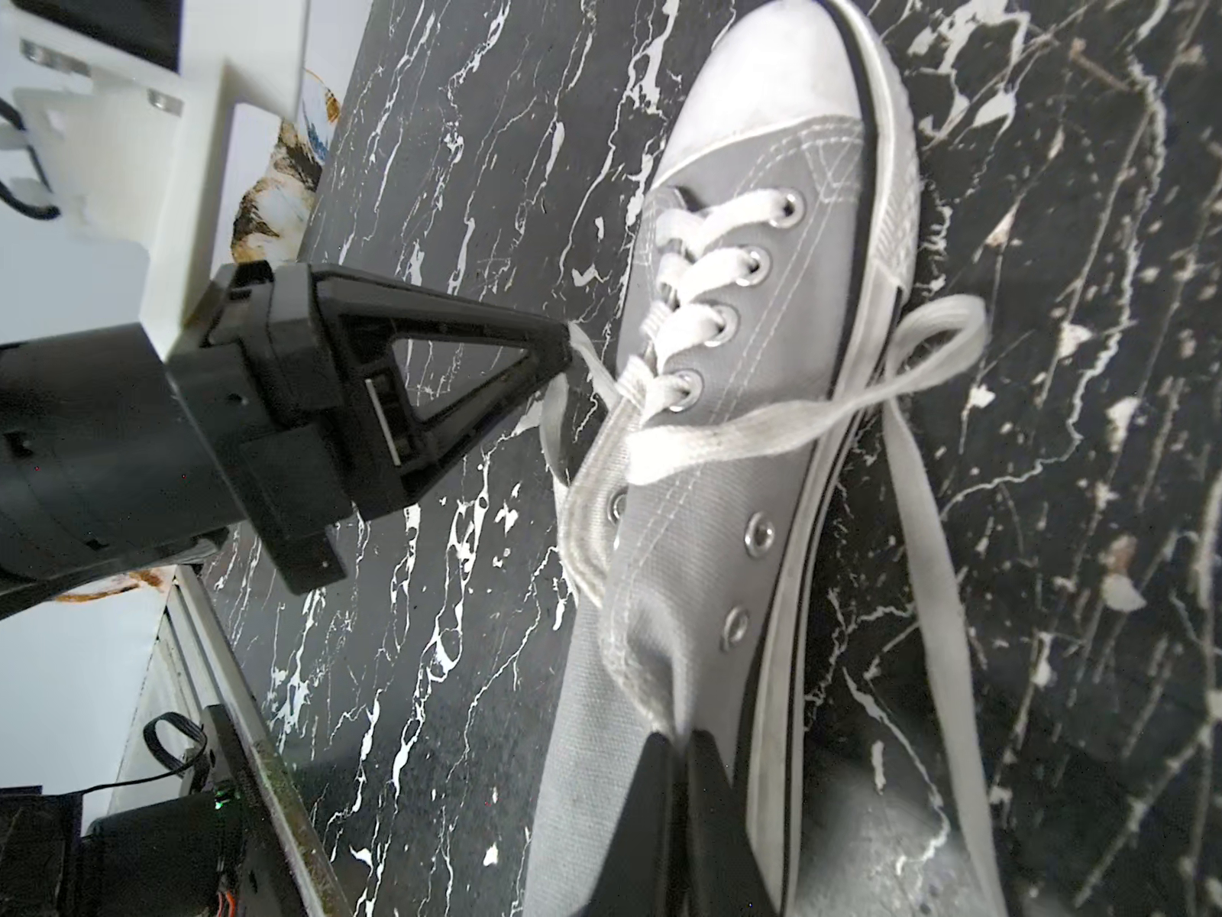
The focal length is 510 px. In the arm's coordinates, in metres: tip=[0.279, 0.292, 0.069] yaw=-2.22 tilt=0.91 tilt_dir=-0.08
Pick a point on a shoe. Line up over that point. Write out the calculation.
Shoe: pixel (761, 348)
Where the gripper would land: (733, 751)
Offset right in the image ≈ 0.009 m
Offset up in the image ≈ 0.079 m
Image right, in the arm's axes = (cos(yaw), sin(yaw)) = (cos(-2.22), sin(-2.22)) = (-0.605, -0.797)
Image up, in the arm's axes = (-sin(yaw), cos(yaw)) = (0.797, -0.605)
Move = offset right × image right + offset up × image up = 0.009 × (-0.605, -0.797) + 0.079 × (0.797, -0.605) = (0.058, -0.055) m
New position = tip + move = (0.279, 0.292) + (0.058, -0.055) = (0.337, 0.237) m
Length of the move = √(0.058² + (-0.055)²) = 0.080 m
Lined up before moving (within 0.02 m)? 0.080 ≥ 0.02, so no
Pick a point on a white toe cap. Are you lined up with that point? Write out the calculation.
White toe cap: pixel (777, 78)
Where the gripper would land: (733, 751)
Offset right in the image ≈ 0.016 m
Offset up in the image ≈ 0.148 m
Image right, in the arm's axes = (cos(yaw), sin(yaw)) = (cos(-2.22), sin(-2.22)) = (-0.605, -0.797)
Image up, in the arm's axes = (-sin(yaw), cos(yaw)) = (0.797, -0.605)
Move = offset right × image right + offset up × image up = 0.016 × (-0.605, -0.797) + 0.148 × (0.797, -0.605) = (0.108, -0.102) m
New position = tip + move = (0.279, 0.292) + (0.108, -0.102) = (0.387, 0.190) m
Length of the move = √(0.108² + (-0.102)²) = 0.149 m
Lined up (within 0.02 m)? 0.149 ≥ 0.02, so no
